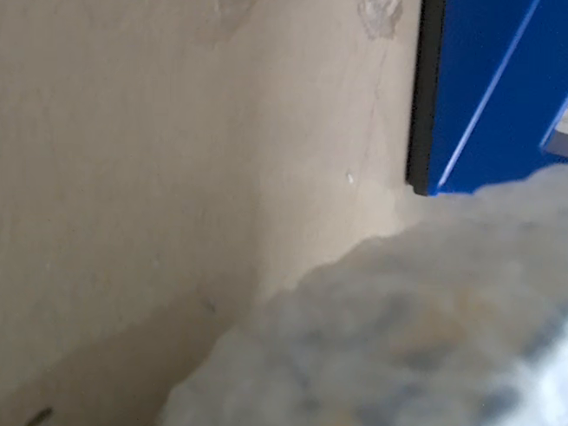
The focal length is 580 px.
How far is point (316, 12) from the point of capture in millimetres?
126

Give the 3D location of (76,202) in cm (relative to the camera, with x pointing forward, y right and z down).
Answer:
(7.2, -2.7, -0.1)

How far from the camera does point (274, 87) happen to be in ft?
0.381

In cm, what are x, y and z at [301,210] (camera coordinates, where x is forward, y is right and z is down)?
(14.0, 0.3, -0.1)

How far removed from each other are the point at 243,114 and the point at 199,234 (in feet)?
0.074

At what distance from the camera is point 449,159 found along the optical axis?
229 mm

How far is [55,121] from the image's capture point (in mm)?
66

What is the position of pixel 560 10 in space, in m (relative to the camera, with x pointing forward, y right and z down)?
(0.217, 0.094, -0.067)

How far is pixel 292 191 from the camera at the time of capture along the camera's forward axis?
13.4cm

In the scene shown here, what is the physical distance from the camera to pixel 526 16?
0.211 m

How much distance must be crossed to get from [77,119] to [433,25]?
17.2 centimetres

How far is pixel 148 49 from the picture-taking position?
7.9 cm

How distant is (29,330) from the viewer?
0.229 feet

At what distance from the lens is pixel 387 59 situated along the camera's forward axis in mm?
175
